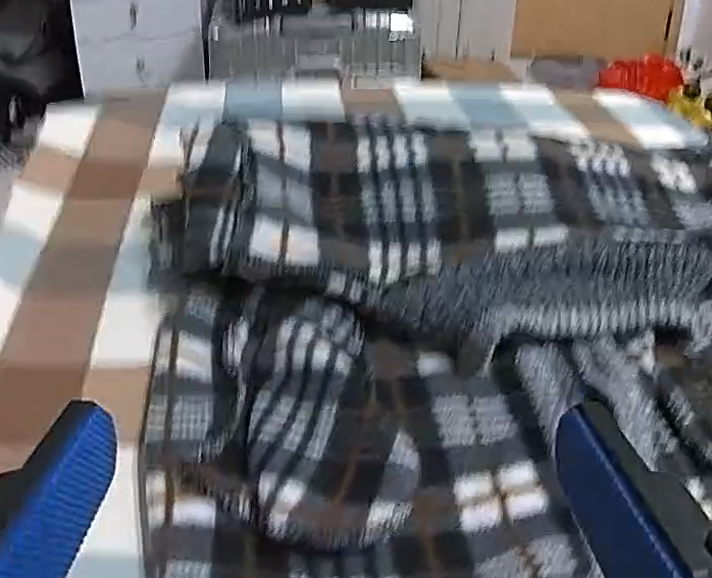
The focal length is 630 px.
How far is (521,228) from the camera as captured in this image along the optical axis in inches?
15.25

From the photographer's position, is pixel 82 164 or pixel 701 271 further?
pixel 82 164

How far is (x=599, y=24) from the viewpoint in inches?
79.61

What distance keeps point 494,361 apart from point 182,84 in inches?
50.40

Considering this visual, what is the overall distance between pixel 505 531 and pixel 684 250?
0.777 feet

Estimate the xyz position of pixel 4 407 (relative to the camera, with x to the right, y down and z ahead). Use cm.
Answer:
(-19.6, 7.0, 31.1)

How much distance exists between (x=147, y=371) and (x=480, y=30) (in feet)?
4.525

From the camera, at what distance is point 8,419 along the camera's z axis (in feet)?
0.999

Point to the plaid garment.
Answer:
(436, 365)

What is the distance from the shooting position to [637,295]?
37.6 cm

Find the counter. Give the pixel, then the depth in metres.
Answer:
(46, 283), 0.392 metres

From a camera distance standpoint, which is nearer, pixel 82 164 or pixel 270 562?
pixel 270 562

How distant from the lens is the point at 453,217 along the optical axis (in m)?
0.395

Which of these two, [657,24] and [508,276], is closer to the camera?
[508,276]

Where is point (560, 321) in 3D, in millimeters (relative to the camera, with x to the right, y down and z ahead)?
(121, 20, 361)

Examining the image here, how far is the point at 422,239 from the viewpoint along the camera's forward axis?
15.25 inches

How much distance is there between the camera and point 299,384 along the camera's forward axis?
1.088 ft

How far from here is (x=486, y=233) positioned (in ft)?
1.268

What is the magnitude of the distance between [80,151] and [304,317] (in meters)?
0.306
